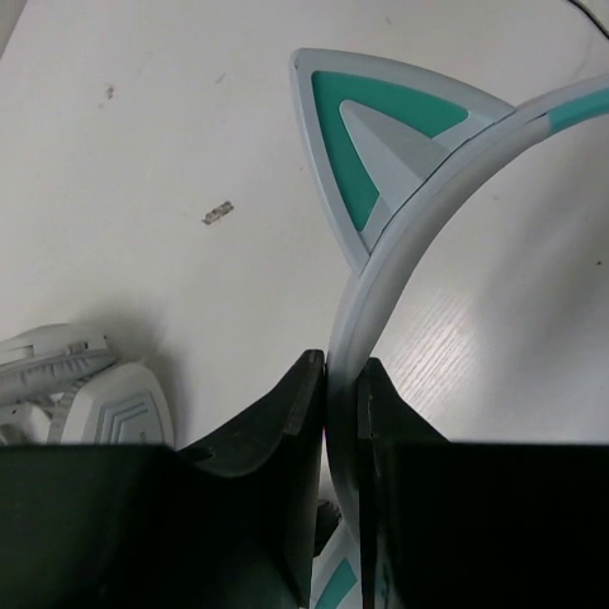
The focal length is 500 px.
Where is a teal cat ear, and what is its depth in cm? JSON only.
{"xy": [382, 121], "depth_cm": 11.7}
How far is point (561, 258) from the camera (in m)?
0.344
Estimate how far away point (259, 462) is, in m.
0.068
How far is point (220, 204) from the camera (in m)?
0.425
